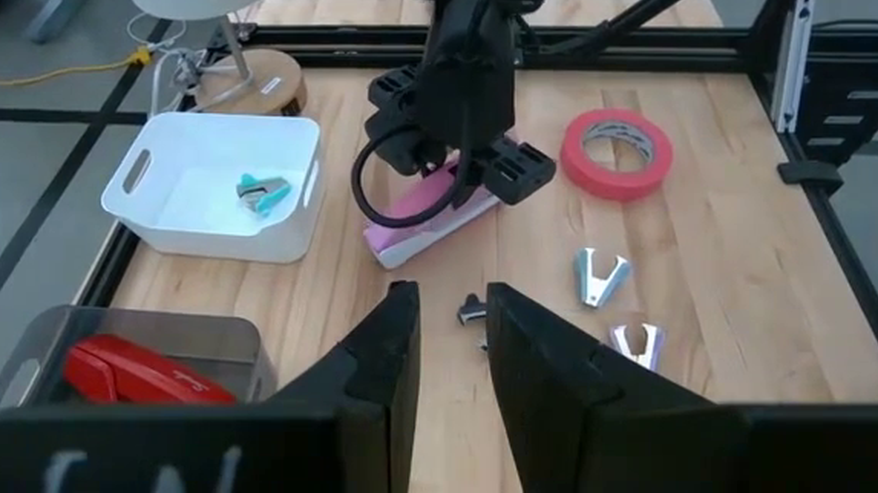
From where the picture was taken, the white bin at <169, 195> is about 55.7 cm away.
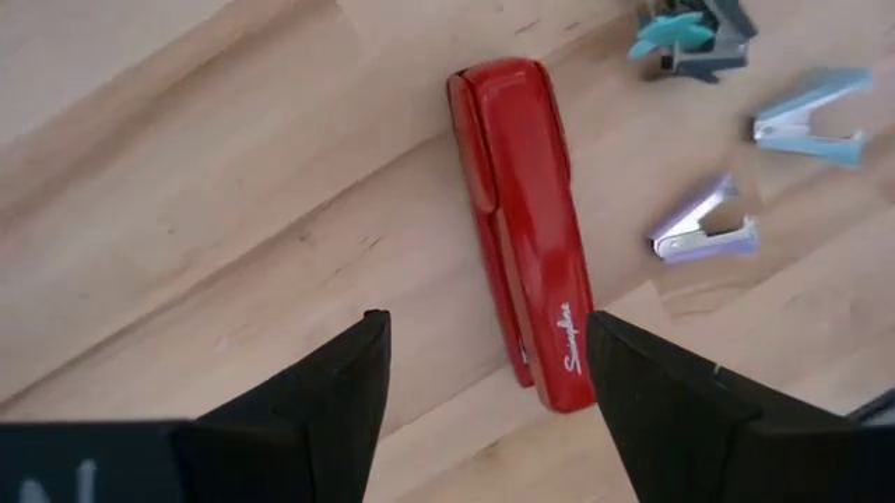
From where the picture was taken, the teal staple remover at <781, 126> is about 24.0 cm away.
